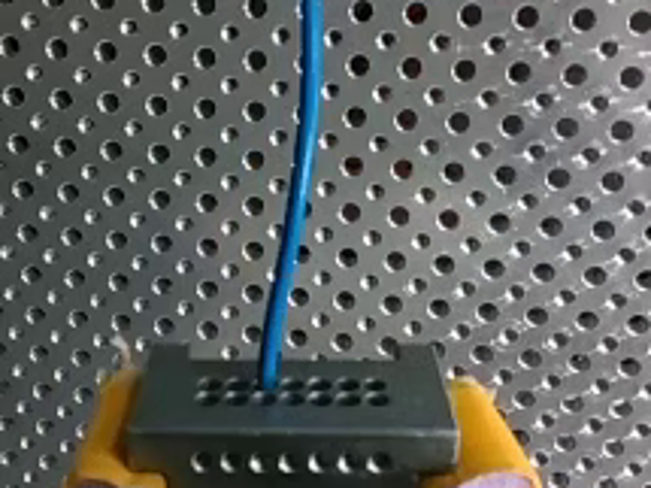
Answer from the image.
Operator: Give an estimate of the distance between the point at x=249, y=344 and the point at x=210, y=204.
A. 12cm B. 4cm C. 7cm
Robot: C.
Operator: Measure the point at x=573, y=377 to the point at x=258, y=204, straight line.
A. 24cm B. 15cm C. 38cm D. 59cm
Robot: B.
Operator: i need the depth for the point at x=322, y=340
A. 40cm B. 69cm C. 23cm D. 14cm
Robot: A.
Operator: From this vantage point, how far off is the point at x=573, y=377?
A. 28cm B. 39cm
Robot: B.
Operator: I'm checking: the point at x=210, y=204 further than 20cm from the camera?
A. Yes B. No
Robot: A.
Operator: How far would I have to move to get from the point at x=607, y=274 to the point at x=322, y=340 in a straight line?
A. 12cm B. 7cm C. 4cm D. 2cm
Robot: A.
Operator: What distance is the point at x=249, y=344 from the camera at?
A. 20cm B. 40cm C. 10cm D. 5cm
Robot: B.
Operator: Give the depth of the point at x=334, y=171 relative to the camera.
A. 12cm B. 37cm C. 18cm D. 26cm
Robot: B.
